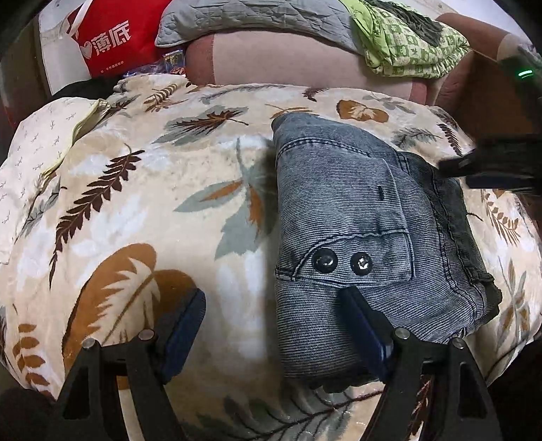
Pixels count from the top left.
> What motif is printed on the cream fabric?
Leaves
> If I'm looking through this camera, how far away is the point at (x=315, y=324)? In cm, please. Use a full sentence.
The point at (x=315, y=324) lies at roughly 9.5 centimeters from the camera.
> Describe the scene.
A dark grey-blue garment lies bunched up on a cream fabric printed with brown and grey-green leaves. More cloth is piled along the back, including red, grey and green-and-white pieces. Dark gripper fingers reach in from the bottom of the view.
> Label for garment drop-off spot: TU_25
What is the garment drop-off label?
The garment drop-off label is TU_25.
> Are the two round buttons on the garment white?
Black
